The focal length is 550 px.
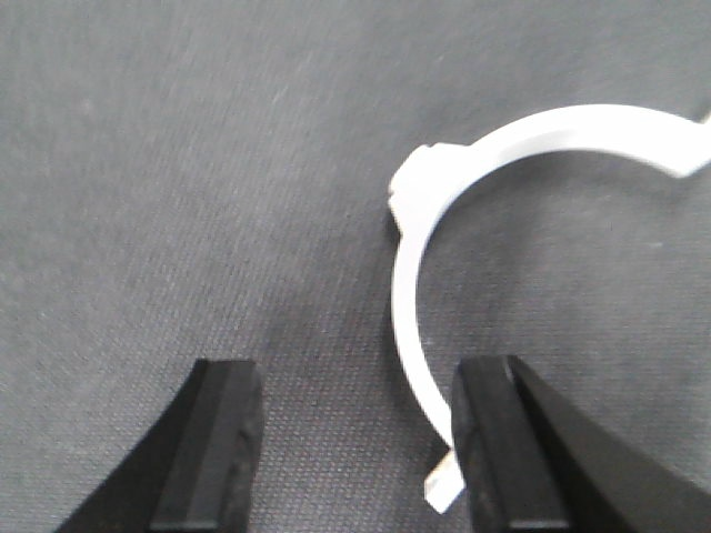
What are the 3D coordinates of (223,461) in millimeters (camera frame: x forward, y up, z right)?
(80, -30, -19)

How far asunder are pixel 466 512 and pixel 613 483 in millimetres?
117

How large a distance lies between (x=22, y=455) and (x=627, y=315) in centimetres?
20.9

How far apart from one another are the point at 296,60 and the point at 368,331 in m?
0.106

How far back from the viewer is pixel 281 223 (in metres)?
0.204

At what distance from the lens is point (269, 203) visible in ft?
0.675

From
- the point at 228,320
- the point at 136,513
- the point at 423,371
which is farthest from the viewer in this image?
the point at 228,320

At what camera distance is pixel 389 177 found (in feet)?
0.667

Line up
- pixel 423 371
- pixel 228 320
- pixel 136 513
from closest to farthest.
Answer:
pixel 136 513 < pixel 423 371 < pixel 228 320

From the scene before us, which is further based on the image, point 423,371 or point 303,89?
point 303,89

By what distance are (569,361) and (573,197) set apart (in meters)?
0.057

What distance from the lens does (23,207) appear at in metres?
0.204

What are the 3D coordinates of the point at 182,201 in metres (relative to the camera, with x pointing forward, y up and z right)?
(0.203, 0.018, -0.064)

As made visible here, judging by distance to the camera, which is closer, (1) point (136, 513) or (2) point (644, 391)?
(1) point (136, 513)

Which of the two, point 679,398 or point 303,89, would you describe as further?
point 303,89

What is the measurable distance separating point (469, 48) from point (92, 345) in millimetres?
173

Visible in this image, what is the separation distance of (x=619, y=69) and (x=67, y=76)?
20.2cm

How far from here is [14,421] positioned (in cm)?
18.8

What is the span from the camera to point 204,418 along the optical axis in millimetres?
88

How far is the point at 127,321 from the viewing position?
19.2 centimetres

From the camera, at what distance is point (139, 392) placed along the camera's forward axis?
0.611ft

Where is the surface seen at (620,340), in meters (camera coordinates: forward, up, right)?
(0.189, -0.031, 0.089)

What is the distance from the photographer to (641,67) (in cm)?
19.0
